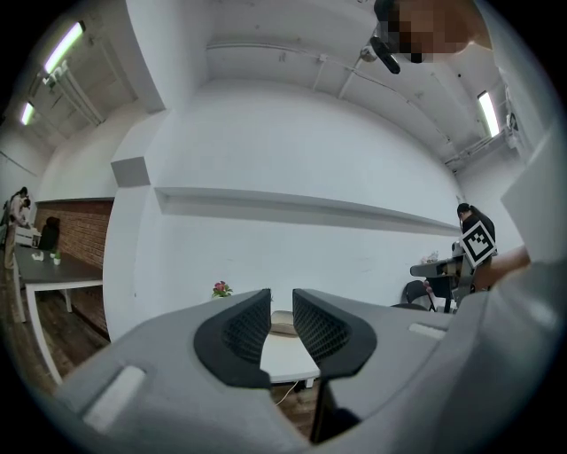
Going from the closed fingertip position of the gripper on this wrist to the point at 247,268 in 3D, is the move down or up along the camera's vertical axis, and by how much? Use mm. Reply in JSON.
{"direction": "down", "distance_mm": 250}

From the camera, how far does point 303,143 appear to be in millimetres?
1011

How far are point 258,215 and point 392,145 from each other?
1.903 metres

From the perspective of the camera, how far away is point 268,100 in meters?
1.102

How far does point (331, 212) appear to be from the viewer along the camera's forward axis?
3.579 feet

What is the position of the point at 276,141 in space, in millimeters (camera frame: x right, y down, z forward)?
(-51, -667, 969)

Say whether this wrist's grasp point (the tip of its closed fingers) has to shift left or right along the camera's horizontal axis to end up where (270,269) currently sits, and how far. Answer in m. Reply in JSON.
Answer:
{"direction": "left", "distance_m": 0.096}

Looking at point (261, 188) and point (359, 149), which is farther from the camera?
point (359, 149)

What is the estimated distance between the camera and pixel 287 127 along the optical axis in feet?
3.379

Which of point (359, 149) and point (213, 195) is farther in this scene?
point (359, 149)

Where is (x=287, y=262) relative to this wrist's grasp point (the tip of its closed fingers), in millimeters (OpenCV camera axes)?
(23, 223, 827)

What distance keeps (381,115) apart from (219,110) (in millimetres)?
2347

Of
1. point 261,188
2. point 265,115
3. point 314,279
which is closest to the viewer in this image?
point 261,188

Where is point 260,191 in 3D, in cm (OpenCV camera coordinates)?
(-14.8, -21.6, 86.1)

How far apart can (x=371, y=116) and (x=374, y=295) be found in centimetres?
230.6

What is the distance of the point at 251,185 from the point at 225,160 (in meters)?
0.284

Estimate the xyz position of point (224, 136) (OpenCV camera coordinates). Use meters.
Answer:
(-0.469, -0.701, 0.906)

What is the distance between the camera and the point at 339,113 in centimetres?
124.8

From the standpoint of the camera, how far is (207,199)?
3.084 ft

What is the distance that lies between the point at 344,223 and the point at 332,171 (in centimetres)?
44.2

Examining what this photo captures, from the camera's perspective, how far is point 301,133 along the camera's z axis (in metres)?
1.037

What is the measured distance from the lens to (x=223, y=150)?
876 mm

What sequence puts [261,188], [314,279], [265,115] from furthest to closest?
[265,115] > [314,279] > [261,188]

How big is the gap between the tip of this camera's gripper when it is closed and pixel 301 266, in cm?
88.4

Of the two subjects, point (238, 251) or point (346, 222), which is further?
point (346, 222)

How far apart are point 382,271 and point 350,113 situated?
186.7 centimetres

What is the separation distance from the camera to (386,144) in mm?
1277
